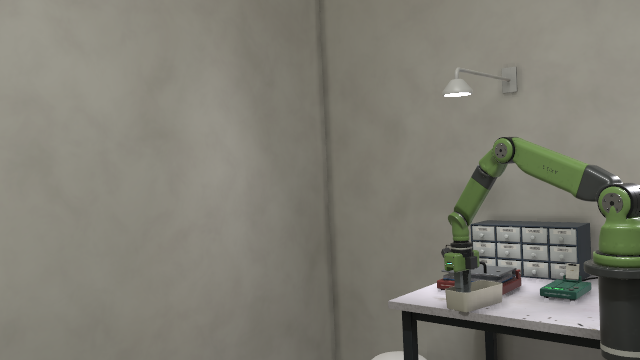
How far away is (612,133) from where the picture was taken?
80.72 inches

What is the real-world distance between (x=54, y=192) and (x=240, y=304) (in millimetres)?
934

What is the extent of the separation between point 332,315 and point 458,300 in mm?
1346

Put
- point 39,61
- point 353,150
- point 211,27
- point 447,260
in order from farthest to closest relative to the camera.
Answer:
point 353,150, point 211,27, point 39,61, point 447,260

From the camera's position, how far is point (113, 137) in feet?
6.662

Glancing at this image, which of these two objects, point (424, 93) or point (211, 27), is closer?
point (211, 27)

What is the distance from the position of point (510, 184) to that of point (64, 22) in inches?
68.81

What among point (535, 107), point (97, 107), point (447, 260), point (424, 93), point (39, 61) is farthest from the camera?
point (424, 93)

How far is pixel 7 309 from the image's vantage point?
5.748 ft

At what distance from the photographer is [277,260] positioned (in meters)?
2.638

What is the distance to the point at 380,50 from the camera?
2.676 m

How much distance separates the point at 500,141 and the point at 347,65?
4.606ft

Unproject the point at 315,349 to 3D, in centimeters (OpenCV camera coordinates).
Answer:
(-2.2, 83.5, 282.5)

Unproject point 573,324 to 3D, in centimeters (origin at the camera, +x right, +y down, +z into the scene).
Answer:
(66.0, 37.6, 149.3)

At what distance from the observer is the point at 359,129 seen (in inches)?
109.31

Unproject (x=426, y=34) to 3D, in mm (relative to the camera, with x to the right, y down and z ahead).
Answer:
(467, -638, 2515)

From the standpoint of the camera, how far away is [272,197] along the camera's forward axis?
8.604 feet

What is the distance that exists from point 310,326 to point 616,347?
1.726 m

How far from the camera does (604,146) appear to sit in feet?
6.789

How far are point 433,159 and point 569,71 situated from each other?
0.658 m

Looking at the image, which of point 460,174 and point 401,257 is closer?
point 460,174

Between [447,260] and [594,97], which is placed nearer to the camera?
[447,260]

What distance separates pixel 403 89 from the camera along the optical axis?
102.56 inches
